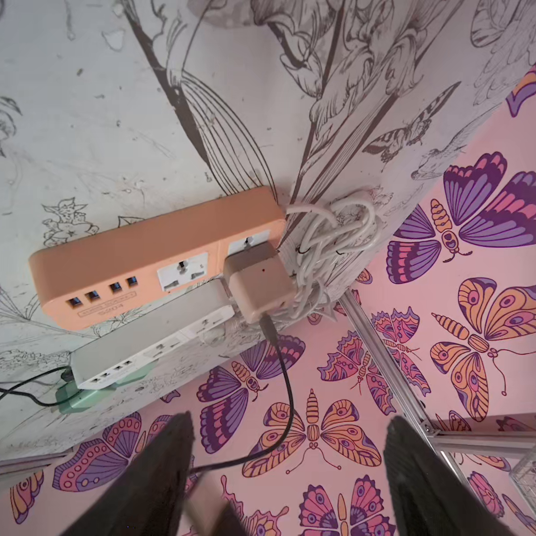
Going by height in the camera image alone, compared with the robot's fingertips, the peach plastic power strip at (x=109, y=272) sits higher.
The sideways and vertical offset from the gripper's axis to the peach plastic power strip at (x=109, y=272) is 0.105 metres to the left and 0.004 metres up.
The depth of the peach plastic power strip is 0.175 metres.
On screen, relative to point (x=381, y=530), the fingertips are higher.
